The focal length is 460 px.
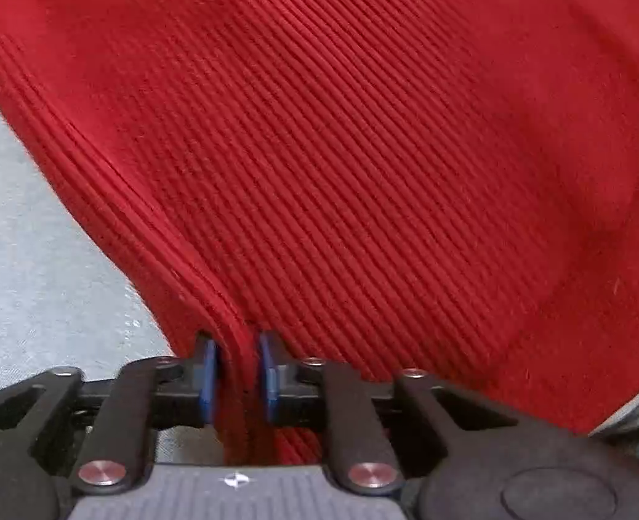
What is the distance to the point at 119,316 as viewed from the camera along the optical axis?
0.174 m

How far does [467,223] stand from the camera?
0.152m

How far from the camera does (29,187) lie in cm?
18.4

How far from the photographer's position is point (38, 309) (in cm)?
17.4

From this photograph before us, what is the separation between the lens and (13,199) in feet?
0.601

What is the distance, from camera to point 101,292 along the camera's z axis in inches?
6.91

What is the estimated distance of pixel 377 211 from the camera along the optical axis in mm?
148
